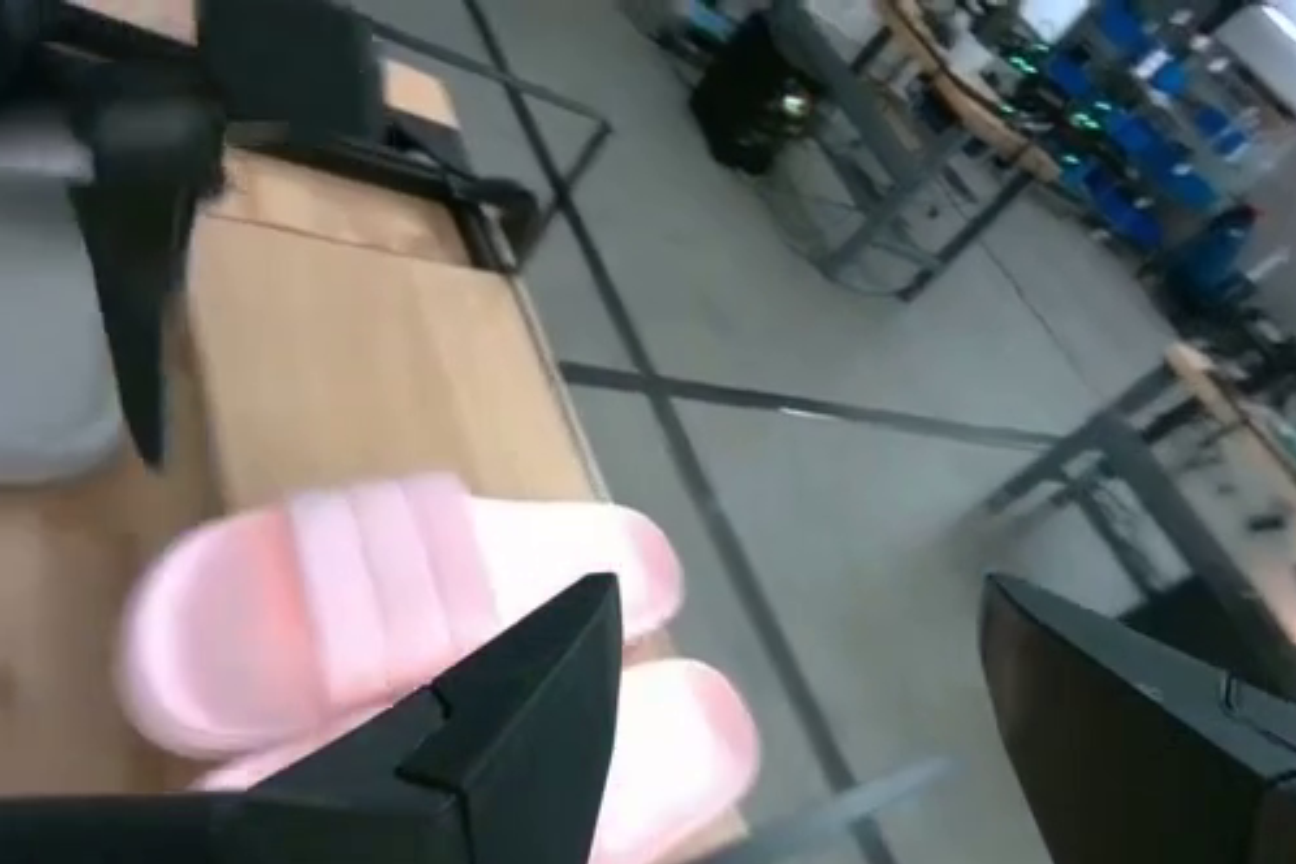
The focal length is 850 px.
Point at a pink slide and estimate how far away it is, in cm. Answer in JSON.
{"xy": [334, 594], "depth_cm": 30.9}
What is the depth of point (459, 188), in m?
0.650
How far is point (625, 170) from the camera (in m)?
2.902
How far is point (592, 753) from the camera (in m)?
0.091
